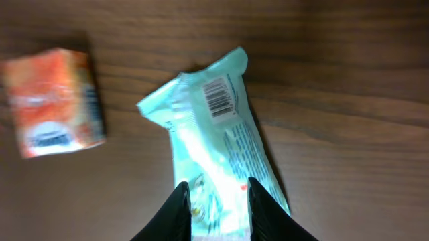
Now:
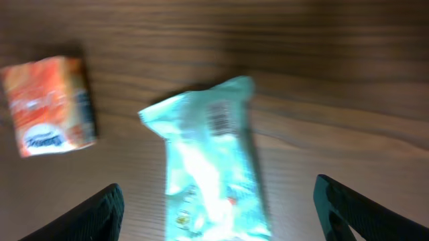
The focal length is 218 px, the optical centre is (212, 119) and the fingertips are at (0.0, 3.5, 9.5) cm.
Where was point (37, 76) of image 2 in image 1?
[41, 70]
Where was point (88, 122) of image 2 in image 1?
[96, 120]
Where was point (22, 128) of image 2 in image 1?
[25, 126]
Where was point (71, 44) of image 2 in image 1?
[77, 36]
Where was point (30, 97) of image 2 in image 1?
[34, 93]
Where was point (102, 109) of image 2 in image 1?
[112, 105]
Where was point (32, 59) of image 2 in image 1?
[36, 52]
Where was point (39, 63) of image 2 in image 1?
[43, 55]
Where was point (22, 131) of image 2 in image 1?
[25, 130]
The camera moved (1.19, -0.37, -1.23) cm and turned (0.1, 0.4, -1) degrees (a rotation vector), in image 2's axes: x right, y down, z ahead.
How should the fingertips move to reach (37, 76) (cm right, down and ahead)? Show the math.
In image 1: (41, 70)
Lens distortion: small
With the camera's turn undone = (41, 70) rotated by (-0.1, -0.4, 1) degrees = (39, 67)
Parallax in y = 67 - 76 = -9 px, too small to triangulate
Estimated depth: about 16.0 cm
Right of the camera: about -13.0 cm
Down from the camera: about -3.2 cm
From the fingertips = (right, down, depth) - fingertips = (-13.0, -3.2, 16.0) - (0.0, 3.5, 9.5) = (-13.0, -6.7, 6.5) cm
Would the fingertips close on that exact spot? no
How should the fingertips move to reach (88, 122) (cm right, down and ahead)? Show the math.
In image 1: (96, 120)
Lens distortion: small
With the camera's turn undone = (96, 120) rotated by (-0.1, -0.4, 1) degrees = (94, 118)
Parallax in x = 94 - 88 = 6 px, too small to triangulate
Estimated depth: about 18.1 cm
Right of the camera = (x - centre x) * depth / focal length = (88 - 212) * 18.1 / 218 = -10.3 cm
Down from the camera = (y - centre y) * depth / focal length = (122 - 119) * 18.1 / 218 = 0.2 cm
From the fingertips = (right, down, depth) - fingertips = (-10.3, 0.2, 18.1) - (0.0, 3.5, 9.5) = (-10.3, -3.3, 8.6) cm
Would the fingertips close on that exact spot? no
